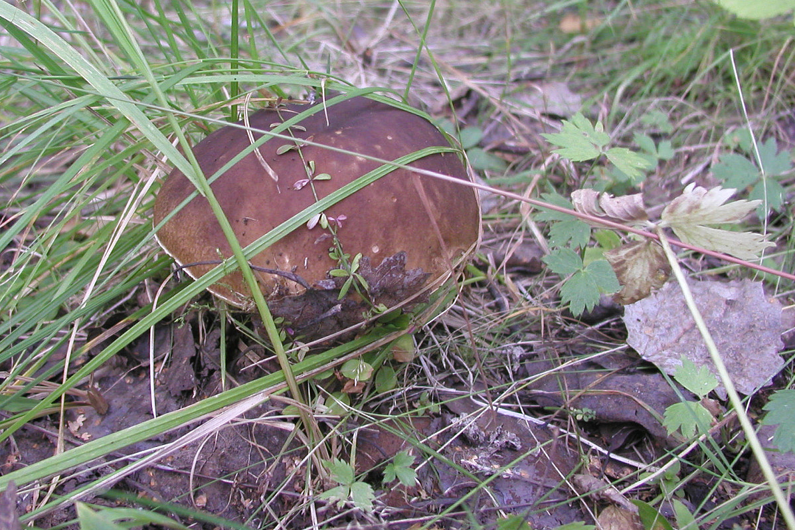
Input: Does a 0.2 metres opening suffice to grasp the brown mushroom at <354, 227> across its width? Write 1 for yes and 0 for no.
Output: 1
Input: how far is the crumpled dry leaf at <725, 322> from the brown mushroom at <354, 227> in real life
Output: roughly 0.164 metres
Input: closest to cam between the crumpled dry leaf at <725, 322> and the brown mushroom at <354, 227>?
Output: the brown mushroom
